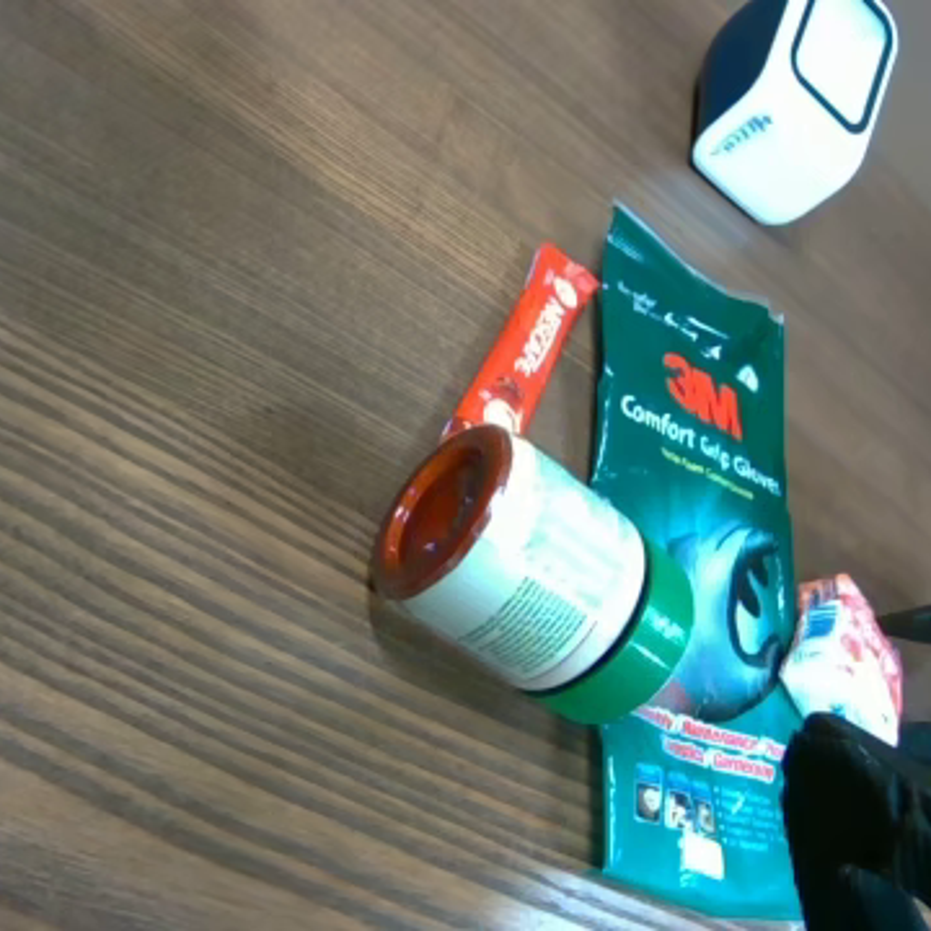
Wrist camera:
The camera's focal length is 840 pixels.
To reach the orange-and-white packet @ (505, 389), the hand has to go right.
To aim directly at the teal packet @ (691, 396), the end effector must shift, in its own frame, down.
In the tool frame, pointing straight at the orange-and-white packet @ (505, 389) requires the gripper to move down.
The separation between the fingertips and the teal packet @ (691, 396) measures 13.3 in.
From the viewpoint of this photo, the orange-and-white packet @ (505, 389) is 13.0 in away.
